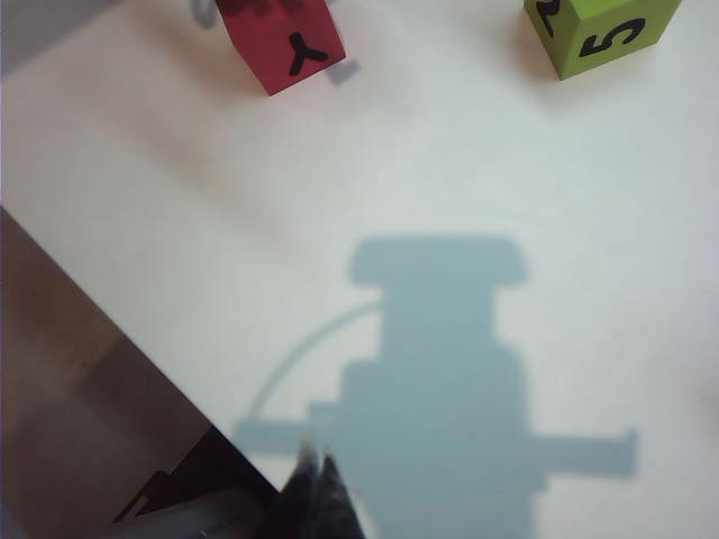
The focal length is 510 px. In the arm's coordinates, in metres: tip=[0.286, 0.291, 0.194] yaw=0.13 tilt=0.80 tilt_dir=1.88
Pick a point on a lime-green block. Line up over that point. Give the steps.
Lime-green block: pixel (585, 34)
Where the gripper would land: (409, 419)
Offset right in the picture: about 0.084 m
Offset up in the picture: about 0.174 m
Picture right, in the arm's axes = (cos(yaw), sin(yaw)) = (cos(0.13), sin(0.13)) = (0.992, 0.130)
Picture up, in the arm's axes = (-sin(yaw), cos(yaw)) = (-0.130, 0.992)
Move = offset right * picture right + offset up * picture up = 0.084 * (0.992, 0.130) + 0.174 * (-0.130, 0.992) = (0.061, 0.184) m
New position = tip + move = (0.286, 0.291) + (0.061, 0.184) = (0.347, 0.475) m
Distance to move = sqrt(0.061^2 + 0.184^2) = 0.194 m
Lined up before moving (within 0.02 m)? 0.194 >= 0.02, so no
